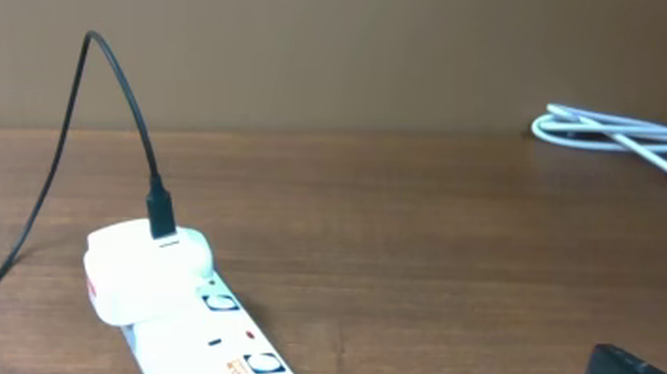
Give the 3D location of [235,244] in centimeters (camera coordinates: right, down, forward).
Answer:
(-7.3, 4.2, 45.3)

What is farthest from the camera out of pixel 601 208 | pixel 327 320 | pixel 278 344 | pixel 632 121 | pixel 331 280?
pixel 632 121

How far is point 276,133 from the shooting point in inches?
25.08

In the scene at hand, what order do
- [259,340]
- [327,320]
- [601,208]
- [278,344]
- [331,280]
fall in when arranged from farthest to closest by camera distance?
[601,208] > [331,280] > [327,320] > [278,344] > [259,340]

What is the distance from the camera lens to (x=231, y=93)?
0.622 meters

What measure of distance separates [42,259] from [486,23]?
462mm

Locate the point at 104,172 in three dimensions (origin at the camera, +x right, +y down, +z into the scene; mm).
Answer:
(-206, -13, 537)

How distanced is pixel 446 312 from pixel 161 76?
37.0cm

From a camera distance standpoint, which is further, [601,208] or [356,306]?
[601,208]

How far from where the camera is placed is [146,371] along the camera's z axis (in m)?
0.327

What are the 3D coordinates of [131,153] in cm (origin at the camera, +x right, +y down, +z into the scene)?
(-19.3, -3.1, 57.1)

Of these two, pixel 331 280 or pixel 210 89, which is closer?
pixel 331 280

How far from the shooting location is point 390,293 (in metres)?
0.418

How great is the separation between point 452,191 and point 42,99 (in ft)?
1.358

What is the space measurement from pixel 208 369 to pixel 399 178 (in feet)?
0.979

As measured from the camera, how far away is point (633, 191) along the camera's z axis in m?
0.573

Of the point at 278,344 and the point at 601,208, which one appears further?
the point at 601,208

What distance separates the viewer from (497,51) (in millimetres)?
635

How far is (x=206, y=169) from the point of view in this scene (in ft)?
1.830

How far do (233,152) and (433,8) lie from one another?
0.242m

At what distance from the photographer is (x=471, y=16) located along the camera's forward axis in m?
0.613

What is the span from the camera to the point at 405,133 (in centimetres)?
65.9

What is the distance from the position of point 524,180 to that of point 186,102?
1.112 ft
